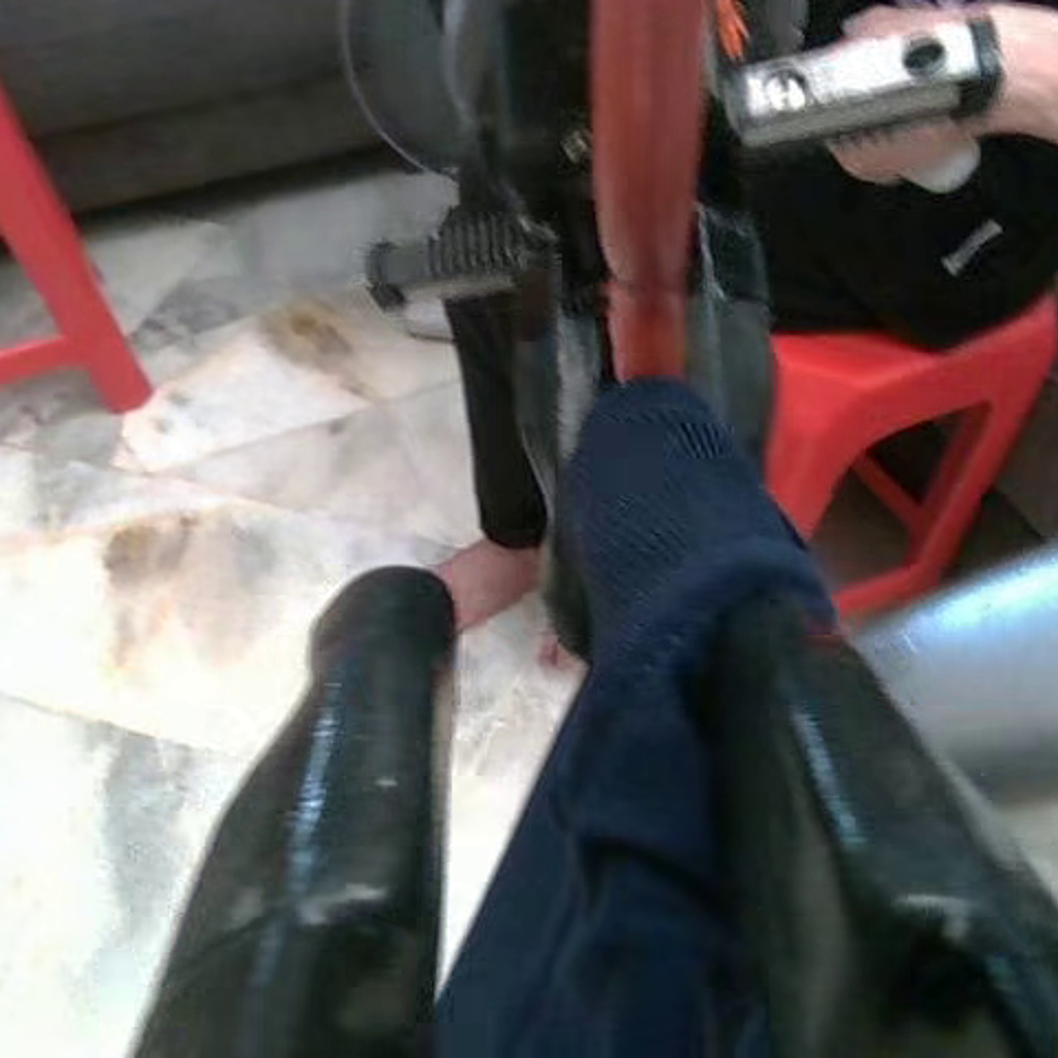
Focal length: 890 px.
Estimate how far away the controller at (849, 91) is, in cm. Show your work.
Actual size: about 4.2 cm
Endpoints: (727, 116), (1000, 61)
Apparent size = sqrt((1000 - 727)^2 + (116 - 61)^2) = 278 px
Depth = focal length * actual size / apparent size = 890 * 4.2 / 278 = 13.4 cm
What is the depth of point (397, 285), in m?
0.17
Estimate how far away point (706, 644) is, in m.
0.08
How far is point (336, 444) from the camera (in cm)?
110.1
